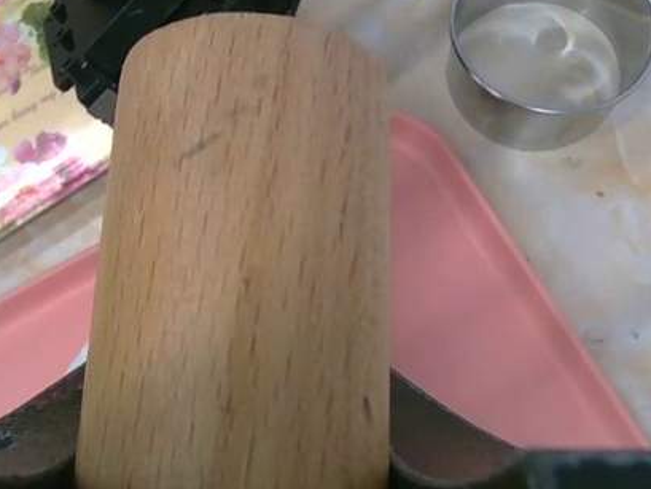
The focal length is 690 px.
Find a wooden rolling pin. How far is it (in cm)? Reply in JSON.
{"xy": [233, 445], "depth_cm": 6.4}
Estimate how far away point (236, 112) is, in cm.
7.4
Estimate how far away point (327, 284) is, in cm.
7.2
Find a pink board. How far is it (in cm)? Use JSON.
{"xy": [486, 349], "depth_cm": 24.2}
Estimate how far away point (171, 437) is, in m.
0.065
